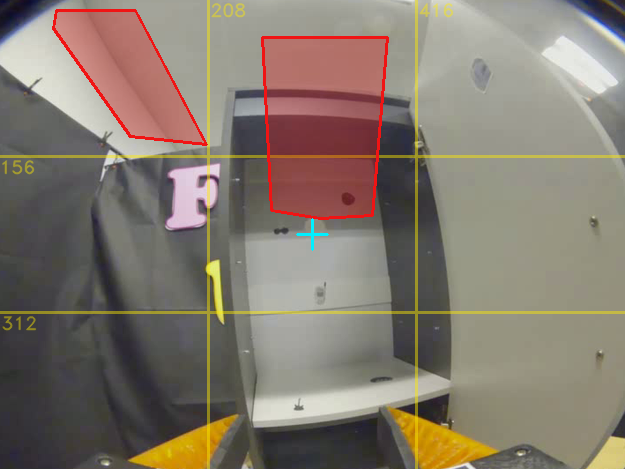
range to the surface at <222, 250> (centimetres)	40
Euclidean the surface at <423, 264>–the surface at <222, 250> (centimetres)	41
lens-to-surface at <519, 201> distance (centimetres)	31
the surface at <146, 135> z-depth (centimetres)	216
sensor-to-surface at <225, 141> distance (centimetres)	45
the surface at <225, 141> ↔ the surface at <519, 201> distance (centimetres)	48
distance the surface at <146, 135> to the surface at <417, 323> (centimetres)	272
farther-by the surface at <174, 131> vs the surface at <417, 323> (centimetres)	208
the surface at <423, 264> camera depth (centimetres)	57
